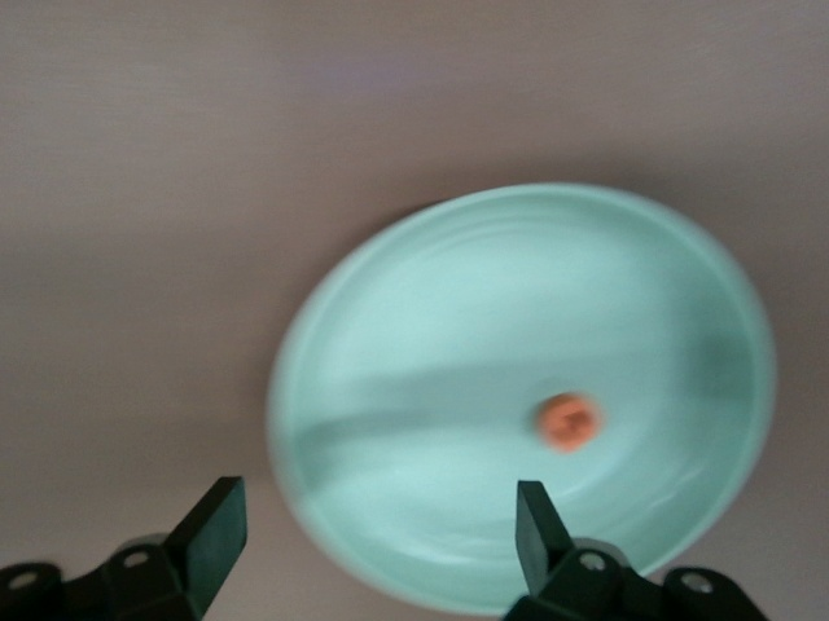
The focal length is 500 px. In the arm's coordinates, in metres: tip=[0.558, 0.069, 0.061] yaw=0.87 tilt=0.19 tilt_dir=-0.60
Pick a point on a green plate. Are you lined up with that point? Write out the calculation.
Green plate: at (505, 298)
Spot straight below the gripper: (389, 405)
Error right in the image ≈ 0.050 m
Error up in the image ≈ 0.049 m
Image right, in the arm's axes = (cos(yaw), sin(yaw)) = (cos(0.87), sin(0.87)) = (0.645, 0.764)
Image up, in the arm's axes = (-sin(yaw), cos(yaw)) = (-0.764, 0.645)
Move = error right · image right + error up · image up = 0.050 · (0.645, 0.764) + 0.049 · (-0.764, 0.645) = (-0.005, 0.070) m
Goal = tip + move = (0.558, 0.069) + (-0.005, 0.070) = (0.553, 0.139) m
Length of the move = √((-0.005)² + 0.070²) = 0.070 m
Lined up (within 0.02 m)? 0.070 ≥ 0.02, so no
